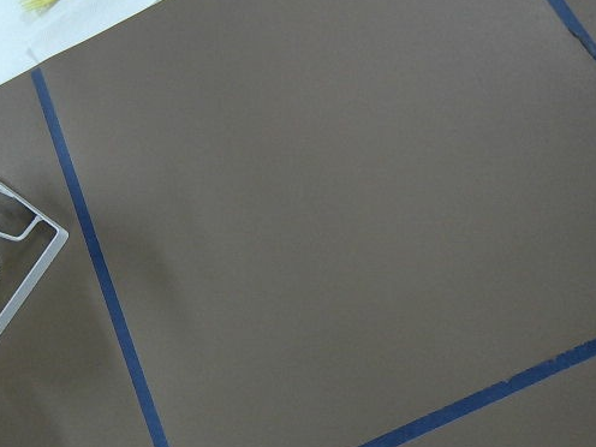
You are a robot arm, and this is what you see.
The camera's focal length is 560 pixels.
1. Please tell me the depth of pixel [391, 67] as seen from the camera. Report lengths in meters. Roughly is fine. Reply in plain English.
Relative to the camera, pixel [391, 67] sits at a depth of 0.44 m.
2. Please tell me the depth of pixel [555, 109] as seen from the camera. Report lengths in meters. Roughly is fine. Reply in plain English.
Relative to the camera, pixel [555, 109] sits at a depth of 0.40 m.
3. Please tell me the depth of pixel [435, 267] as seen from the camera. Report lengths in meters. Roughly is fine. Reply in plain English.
Relative to the camera, pixel [435, 267] sits at a depth of 0.39 m.
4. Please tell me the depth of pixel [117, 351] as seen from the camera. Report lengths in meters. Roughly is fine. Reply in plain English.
Relative to the camera, pixel [117, 351] sits at a depth of 0.42 m.
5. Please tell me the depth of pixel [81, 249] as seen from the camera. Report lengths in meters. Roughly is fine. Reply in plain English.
Relative to the camera, pixel [81, 249] sits at a depth of 0.45 m.
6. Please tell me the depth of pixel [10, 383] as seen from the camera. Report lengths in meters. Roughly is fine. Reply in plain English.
Relative to the camera, pixel [10, 383] sits at a depth of 0.43 m.
